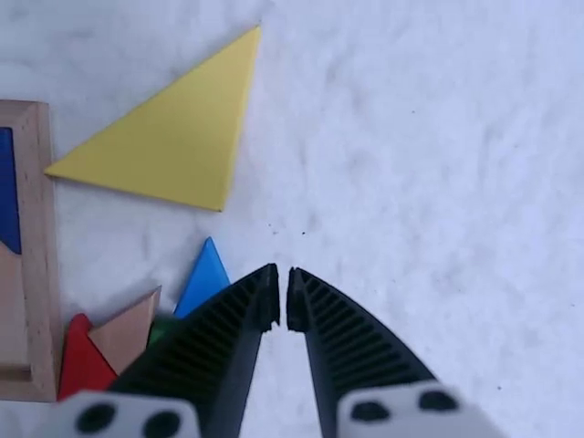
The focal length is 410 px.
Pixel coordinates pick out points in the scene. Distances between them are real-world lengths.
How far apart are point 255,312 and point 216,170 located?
64 millimetres

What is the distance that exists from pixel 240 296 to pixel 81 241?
8.9 cm

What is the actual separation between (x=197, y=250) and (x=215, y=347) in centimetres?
8.0

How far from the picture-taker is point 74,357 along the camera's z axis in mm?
169

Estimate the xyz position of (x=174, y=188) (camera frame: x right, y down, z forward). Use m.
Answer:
(-0.043, -0.009, 0.158)

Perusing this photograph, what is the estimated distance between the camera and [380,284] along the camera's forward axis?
0.560 feet

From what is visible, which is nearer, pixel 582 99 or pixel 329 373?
pixel 329 373

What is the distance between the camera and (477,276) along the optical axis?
0.557 ft

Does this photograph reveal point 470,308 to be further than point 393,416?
Yes

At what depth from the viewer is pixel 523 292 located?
0.171m

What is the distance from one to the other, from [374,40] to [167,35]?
0.077m

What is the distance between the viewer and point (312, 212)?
0.166m

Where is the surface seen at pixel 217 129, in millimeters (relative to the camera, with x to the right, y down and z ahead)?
(-26, -31, 155)

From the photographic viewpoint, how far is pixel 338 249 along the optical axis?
0.169m

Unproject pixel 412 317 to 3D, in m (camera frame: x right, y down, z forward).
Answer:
(0.052, 0.044, 0.173)

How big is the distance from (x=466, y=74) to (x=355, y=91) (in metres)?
0.042

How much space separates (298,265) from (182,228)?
49 millimetres

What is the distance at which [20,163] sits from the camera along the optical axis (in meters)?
0.155

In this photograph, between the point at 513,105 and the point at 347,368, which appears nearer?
the point at 347,368

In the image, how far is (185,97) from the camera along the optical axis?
0.500 ft

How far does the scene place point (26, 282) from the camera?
163mm
